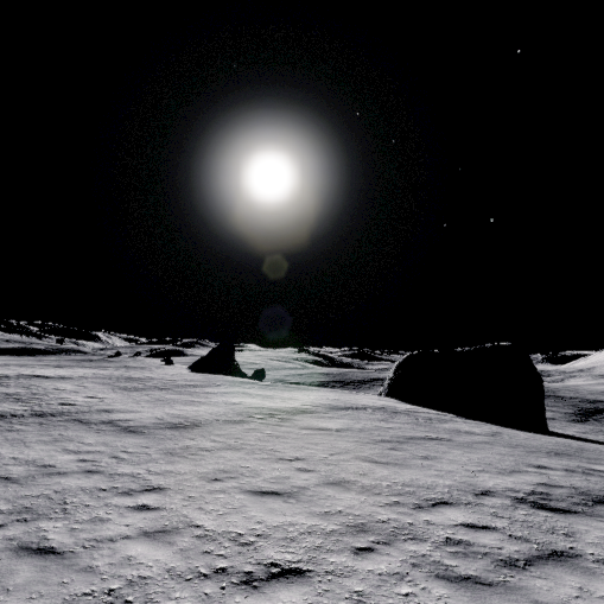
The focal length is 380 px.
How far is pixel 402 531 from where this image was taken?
21.4 feet

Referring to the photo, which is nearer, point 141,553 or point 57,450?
point 141,553

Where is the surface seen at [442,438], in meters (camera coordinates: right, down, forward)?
(5.17, 5.16, 14.82)

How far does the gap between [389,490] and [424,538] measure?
2248 millimetres

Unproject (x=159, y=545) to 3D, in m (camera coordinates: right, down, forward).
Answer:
(-2.11, 3.59, 5.53)

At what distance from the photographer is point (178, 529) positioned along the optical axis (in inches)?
239

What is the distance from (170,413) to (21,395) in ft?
38.0

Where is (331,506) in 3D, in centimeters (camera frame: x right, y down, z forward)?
(53, 393, 744)

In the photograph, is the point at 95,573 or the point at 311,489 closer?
the point at 95,573

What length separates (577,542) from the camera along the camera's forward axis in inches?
254

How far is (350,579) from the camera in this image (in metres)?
4.94

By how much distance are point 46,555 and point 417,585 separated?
490 centimetres

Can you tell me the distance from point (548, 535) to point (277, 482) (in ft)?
16.6

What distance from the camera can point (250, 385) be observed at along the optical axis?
3498cm

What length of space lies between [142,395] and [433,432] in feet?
58.9

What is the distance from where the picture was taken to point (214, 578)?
4.77 meters

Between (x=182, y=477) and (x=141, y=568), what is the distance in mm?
4003

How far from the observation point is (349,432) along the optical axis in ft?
49.5

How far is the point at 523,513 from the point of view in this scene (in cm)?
763

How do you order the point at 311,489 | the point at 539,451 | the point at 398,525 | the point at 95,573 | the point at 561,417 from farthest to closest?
the point at 561,417
the point at 539,451
the point at 311,489
the point at 398,525
the point at 95,573

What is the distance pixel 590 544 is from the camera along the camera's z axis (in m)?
6.43

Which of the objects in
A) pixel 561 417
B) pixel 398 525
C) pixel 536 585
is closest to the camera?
pixel 536 585

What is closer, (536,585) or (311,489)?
(536,585)
